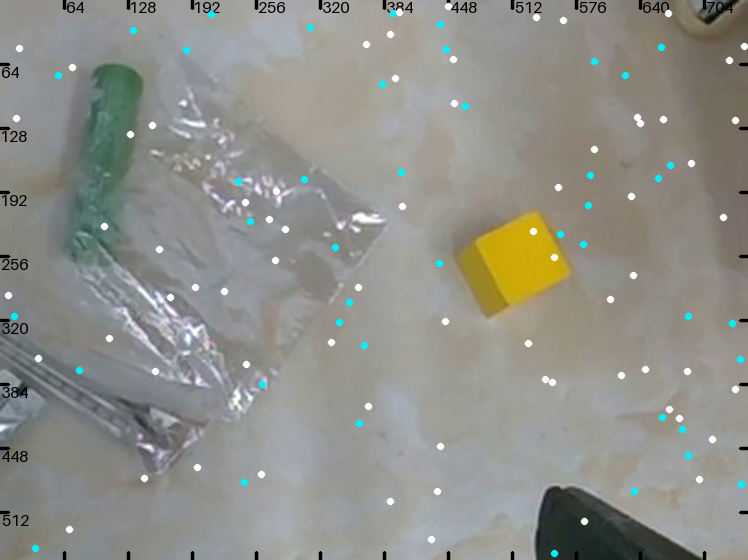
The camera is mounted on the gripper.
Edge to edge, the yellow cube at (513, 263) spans 3.3 cm.
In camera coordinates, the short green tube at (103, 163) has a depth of 35.2 cm.
